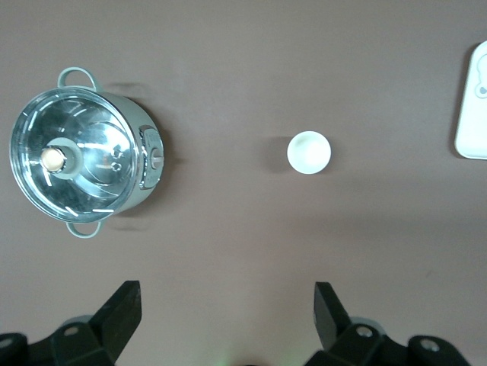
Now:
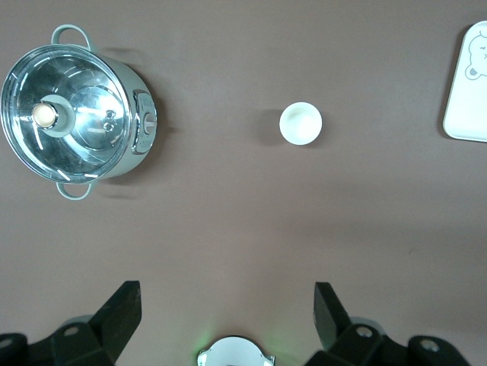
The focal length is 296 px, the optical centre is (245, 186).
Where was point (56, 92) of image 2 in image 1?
[63, 132]
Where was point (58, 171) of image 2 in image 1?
[68, 210]
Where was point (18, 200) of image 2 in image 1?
[29, 235]
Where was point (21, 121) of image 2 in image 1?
[31, 165]
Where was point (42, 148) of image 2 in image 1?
[52, 189]
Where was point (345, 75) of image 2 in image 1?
[351, 99]
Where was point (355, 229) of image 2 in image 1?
[369, 253]
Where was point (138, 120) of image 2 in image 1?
[145, 155]
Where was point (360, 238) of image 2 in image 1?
[375, 262]
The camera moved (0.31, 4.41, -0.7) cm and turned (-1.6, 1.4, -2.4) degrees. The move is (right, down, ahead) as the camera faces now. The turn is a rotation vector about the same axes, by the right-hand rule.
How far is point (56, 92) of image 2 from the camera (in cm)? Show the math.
In image 1: (63, 132)
Lens distortion: small
With the camera's turn undone = (63, 132) rotated by (1.6, -1.4, 2.4) degrees = (54, 115)
Parallax in y = 115 - 92 = 23 px
Pixels from centre = 115 - 186 = -71 px
Depth = (focal length * move down - pixels from centre * move ahead) / parallax = (296 * 4.41 - (-71) * (-0.7)) / 23 = (1305.36 - 49.7) / 23 = 1255.66 / 23 = 54.6 cm
